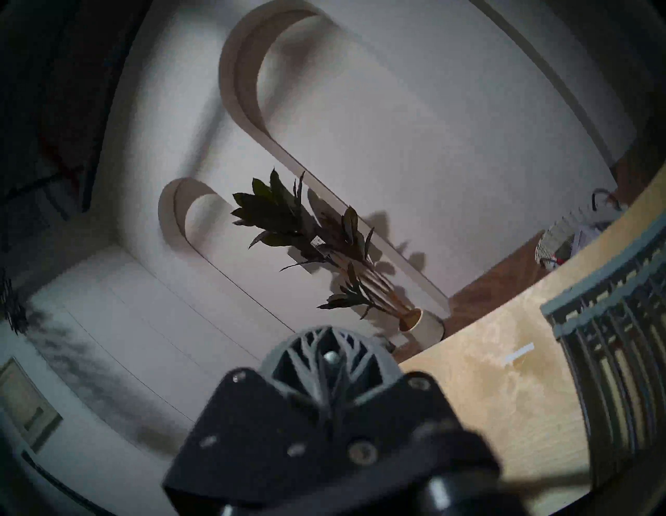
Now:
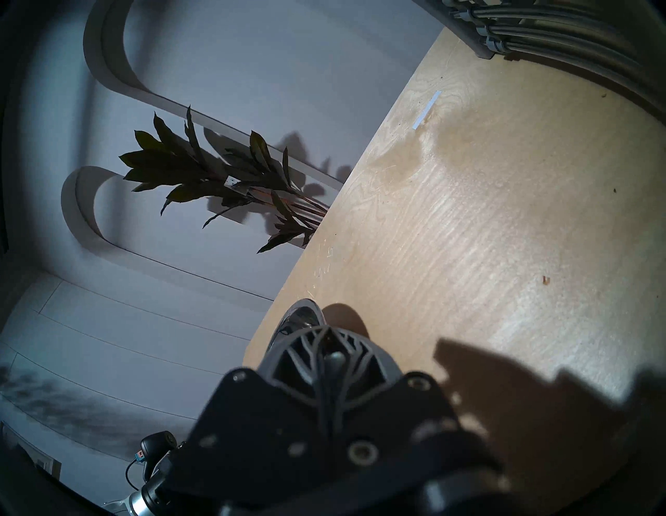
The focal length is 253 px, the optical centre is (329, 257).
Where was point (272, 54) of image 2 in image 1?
[386, 141]
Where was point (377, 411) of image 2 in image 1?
on the gripper
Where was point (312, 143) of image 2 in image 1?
[396, 225]
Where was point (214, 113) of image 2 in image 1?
[320, 175]
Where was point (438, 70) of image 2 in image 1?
[539, 320]
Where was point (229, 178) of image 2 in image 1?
[316, 238]
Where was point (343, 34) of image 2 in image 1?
[455, 139]
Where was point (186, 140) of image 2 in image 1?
[292, 195]
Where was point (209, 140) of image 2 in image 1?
[310, 200]
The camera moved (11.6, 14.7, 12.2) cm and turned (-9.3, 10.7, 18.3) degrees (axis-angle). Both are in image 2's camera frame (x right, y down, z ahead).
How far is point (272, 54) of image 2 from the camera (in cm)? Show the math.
Same point in image 1: (386, 141)
Lens distortion: too large to triangulate
Depth ≈ 123.6 cm
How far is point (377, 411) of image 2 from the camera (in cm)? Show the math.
Same point in image 1: it moves with the camera, so can't triangulate
Depth ≈ 6.2 cm
